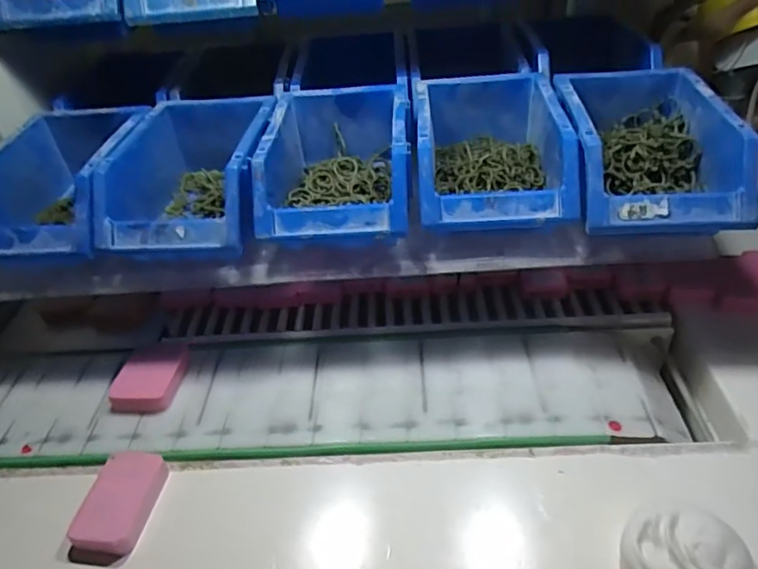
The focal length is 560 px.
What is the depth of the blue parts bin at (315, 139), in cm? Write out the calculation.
Endpoints: (251, 164), (408, 164)
Actual span ≈ 14.0 cm
Apparent span = 408 − 251 = 157 px
Depth = focal length × actual span ÷ apparent span = 560 × 14.0 ÷ 157 = 49.9 cm
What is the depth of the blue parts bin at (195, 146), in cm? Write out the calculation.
Endpoints: (96, 247), (274, 97)
Actual span ≈ 21.3 cm
Apparent span = √((274 − 96)² + (247 − 97)²) = 233 px
Depth = focal length × actual span ÷ apparent span = 560 × 21.3 ÷ 233 = 51.2 cm
